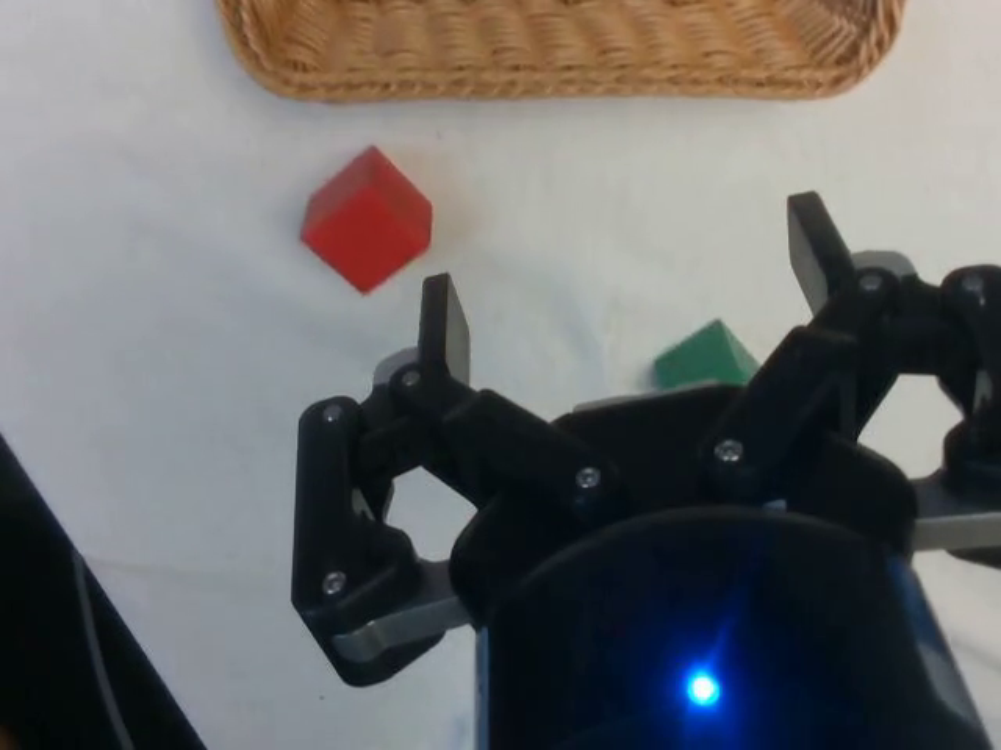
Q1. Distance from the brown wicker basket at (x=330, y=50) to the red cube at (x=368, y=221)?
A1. 86 mm.

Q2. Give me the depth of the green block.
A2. 571 mm.

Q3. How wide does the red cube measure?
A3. 64 mm.

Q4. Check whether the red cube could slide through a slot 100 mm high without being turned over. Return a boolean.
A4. True

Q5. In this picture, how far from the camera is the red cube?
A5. 488 mm.

